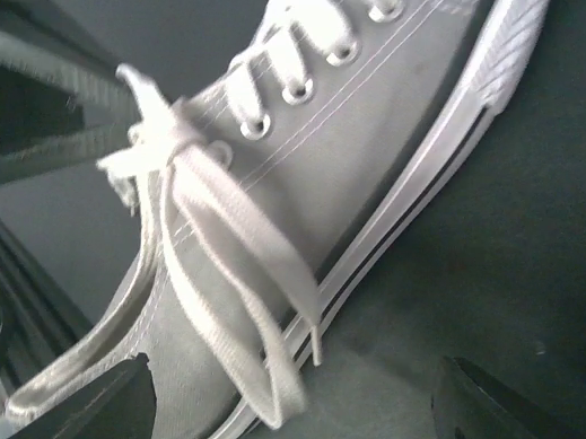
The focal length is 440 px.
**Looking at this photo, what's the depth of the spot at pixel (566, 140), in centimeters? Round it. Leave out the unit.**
13

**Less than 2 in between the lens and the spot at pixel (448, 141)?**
nope

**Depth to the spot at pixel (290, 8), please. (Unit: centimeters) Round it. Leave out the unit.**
13

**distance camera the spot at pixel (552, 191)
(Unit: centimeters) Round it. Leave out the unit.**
13

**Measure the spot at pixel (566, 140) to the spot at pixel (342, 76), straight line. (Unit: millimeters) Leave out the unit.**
67

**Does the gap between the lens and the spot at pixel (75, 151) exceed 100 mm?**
yep

